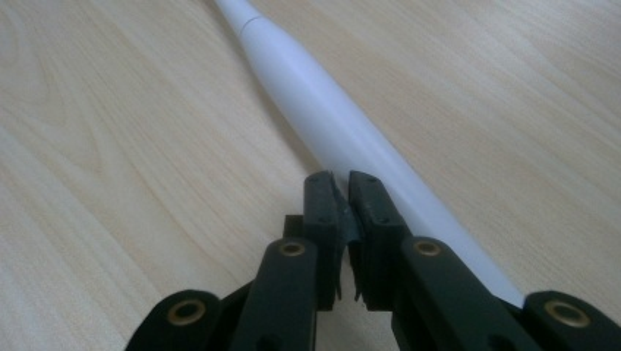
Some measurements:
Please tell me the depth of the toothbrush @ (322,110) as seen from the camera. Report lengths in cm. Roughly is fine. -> Depth: 10 centimetres.
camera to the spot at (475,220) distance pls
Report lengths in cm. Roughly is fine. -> I'd say 13 centimetres.
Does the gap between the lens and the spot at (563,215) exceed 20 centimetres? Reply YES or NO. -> NO
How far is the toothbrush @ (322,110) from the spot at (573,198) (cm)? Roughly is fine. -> Looks like 11 centimetres.
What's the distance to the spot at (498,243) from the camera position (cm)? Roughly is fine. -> The spot at (498,243) sits about 12 centimetres away.
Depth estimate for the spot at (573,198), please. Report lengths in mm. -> It's about 129 millimetres away.
